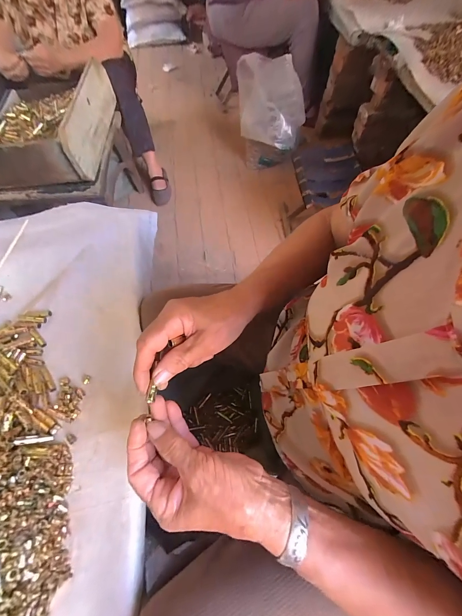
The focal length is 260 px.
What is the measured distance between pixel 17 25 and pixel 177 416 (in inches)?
58.01

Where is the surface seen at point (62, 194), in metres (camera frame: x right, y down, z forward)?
(-0.503, -0.340, 0.787)

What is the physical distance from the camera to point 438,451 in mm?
163

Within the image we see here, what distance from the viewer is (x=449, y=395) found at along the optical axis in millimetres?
160

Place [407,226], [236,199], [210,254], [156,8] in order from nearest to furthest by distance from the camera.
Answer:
[407,226] → [210,254] → [236,199] → [156,8]

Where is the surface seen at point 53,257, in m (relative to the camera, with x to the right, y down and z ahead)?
(-0.310, -0.087, 0.459)

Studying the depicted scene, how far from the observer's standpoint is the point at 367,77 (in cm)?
125.8

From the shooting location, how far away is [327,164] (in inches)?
40.50

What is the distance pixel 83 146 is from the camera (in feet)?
2.443

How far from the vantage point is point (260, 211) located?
4.875ft

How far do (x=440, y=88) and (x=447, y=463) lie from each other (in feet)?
4.886

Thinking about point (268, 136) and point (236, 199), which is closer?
point (268, 136)

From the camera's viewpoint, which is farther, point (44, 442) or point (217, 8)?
point (217, 8)

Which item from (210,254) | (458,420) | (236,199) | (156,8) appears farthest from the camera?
(156,8)

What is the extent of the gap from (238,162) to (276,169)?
21.6 centimetres

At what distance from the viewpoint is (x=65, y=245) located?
0.466 metres

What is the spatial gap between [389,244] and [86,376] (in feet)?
1.317

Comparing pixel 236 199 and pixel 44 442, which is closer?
pixel 44 442

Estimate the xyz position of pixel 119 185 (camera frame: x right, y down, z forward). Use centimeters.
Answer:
(-50.1, -54.9, 117.9)

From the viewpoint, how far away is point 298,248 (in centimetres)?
35.9

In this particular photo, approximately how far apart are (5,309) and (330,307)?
51.1cm

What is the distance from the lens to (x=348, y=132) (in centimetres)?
159.8

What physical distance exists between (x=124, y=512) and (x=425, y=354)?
350 millimetres
